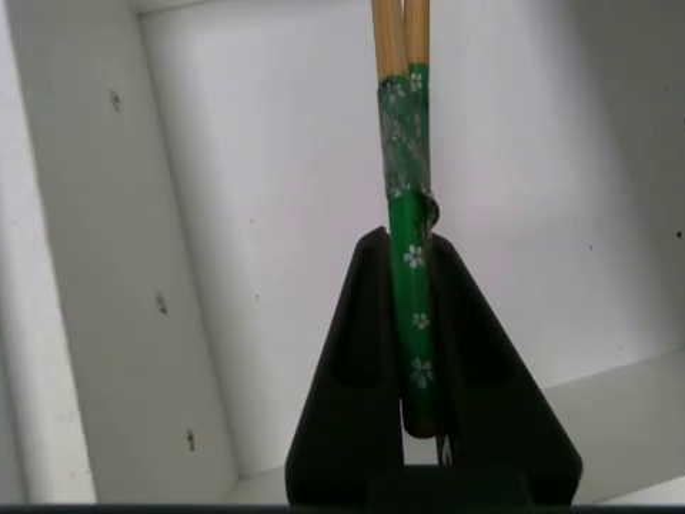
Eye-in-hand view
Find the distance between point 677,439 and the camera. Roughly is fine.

Roughly 6 inches from the viewpoint.

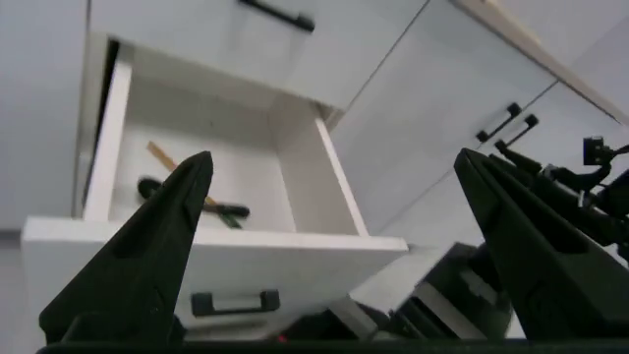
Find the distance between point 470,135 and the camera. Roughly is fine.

Roughly 26 inches from the viewpoint.

